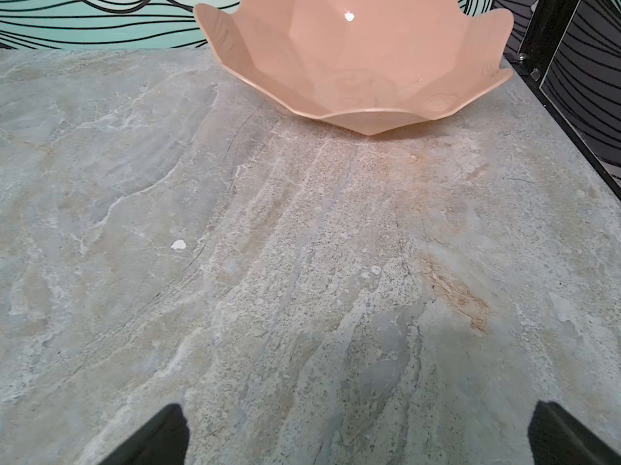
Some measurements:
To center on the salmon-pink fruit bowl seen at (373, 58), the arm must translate right.
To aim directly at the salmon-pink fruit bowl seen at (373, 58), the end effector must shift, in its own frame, up.
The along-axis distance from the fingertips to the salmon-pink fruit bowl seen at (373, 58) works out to 0.338 meters.
